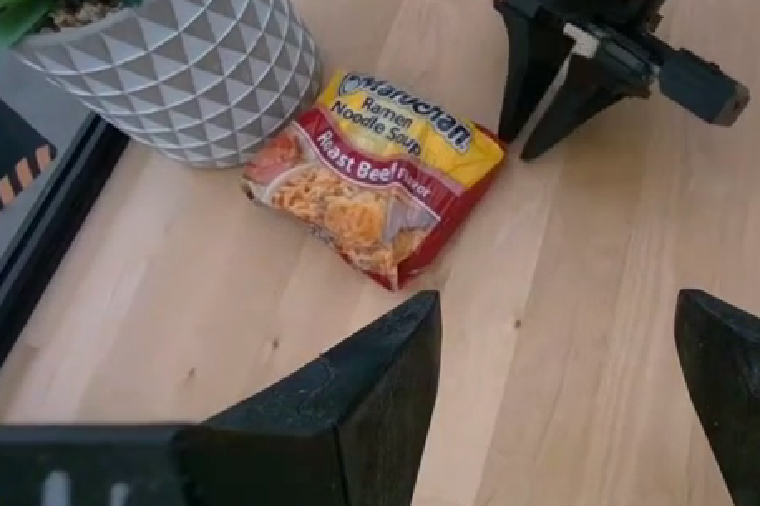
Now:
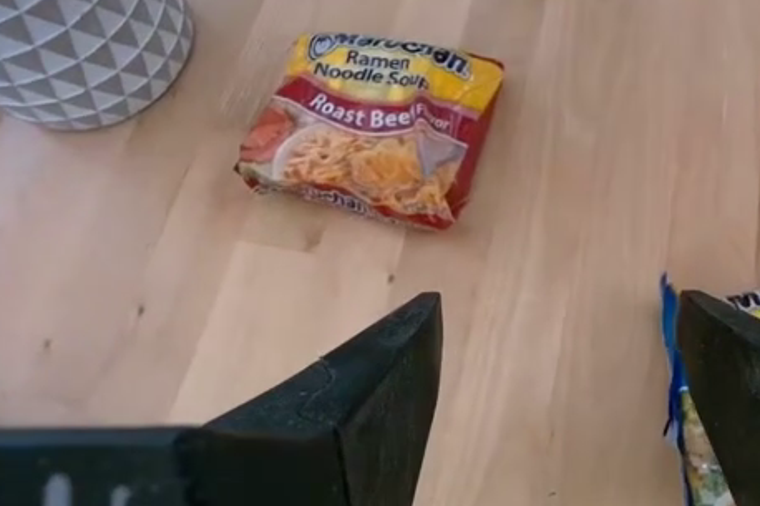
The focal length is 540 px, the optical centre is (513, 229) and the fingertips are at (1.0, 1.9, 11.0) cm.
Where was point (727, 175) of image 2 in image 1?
out of view
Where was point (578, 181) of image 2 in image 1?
[709, 228]
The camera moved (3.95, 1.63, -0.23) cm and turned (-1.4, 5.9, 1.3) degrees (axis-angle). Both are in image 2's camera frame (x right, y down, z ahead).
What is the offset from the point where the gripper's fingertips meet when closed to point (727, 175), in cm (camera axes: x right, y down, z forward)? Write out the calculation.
Same point in image 1: out of view, so can't triangulate
Depth ≈ 30.0 cm
Right of the camera = (x − centre x) × depth / focal length = (727 − 513) × 30.0 / 540 = 11.9 cm
Down from the camera = (y − centre y) × depth / focal length = (175 − 229) × 30.0 / 540 = -3.0 cm
From the fingertips = (right, down, depth) − fingertips = (11.9, -3.0, 30.0) − (1.0, 1.9, 11.0) = (10.9, -4.9, 19.0) cm
Between the fingers? no
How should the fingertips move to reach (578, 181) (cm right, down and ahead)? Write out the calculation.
Same point in image 1: (709, 228)
Lens distortion: small
Corrected for the turn = (709, 228) rotated by (1.4, -5.9, -1.3) degrees = (648, 211)
Parallax in x = 648 − 578 = 70 px
Pixels from centre = 648 − 513 = 135 px
Depth = (focal length × move right − pixels from centre × move ahead) / parallax = (540 × 3.95 − 135 × (-0.23)) / 70 = (2133 − (-31.05)) / 70 = 2164.05 / 70 = 30.9 cm
Right of the camera = (x − centre x) × depth / focal length = (578 − 513) × 30.9 / 540 = 3.7 cm
Down from the camera = (y − centre y) × depth / focal length = (181 − 229) × 30.9 / 540 = -2.7 cm
From the fingertips = (right, down, depth) − fingertips = (3.7, -2.7, 30.9) − (1.0, 1.9, 11.0) = (2.7, -4.6, 19.9) cm
Between the fingers? no
